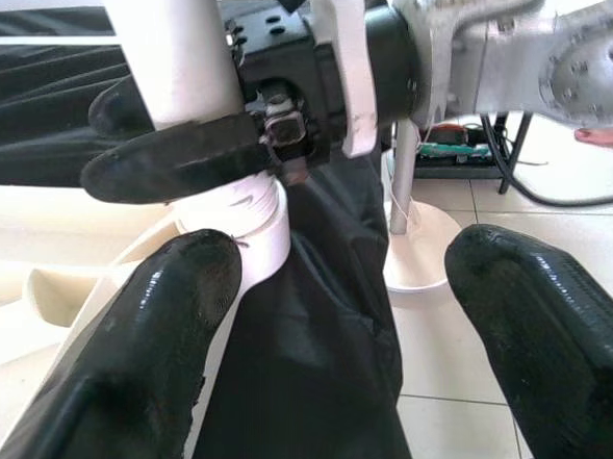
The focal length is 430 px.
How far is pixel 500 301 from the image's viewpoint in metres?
0.079

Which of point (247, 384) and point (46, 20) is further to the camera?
point (46, 20)

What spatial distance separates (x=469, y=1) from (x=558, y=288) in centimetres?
11.5

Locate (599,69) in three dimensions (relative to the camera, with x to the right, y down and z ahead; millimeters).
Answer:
(105, -57, 147)

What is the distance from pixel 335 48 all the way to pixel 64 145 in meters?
0.355

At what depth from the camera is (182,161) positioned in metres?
0.145

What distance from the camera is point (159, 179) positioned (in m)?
0.147

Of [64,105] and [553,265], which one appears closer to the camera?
[553,265]

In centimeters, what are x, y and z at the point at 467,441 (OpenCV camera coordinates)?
(32.2, 42.6, 82.9)

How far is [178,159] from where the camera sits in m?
0.145

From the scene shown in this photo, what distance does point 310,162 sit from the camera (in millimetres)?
174

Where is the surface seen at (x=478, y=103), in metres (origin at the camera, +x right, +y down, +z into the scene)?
(0.068, -0.050, 0.164)

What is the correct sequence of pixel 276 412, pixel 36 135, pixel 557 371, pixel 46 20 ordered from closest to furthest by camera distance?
1. pixel 557 371
2. pixel 276 412
3. pixel 36 135
4. pixel 46 20

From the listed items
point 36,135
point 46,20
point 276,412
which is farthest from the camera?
point 46,20

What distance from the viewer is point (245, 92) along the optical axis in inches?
6.21

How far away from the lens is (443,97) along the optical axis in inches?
6.32

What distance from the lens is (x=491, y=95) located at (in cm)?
16.1

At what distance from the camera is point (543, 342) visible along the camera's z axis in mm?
66

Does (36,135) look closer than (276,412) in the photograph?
No

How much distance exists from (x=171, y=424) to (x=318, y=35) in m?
0.128

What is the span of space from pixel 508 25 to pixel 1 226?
32.9 centimetres

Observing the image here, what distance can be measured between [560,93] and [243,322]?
7.47 inches

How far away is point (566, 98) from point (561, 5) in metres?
0.033
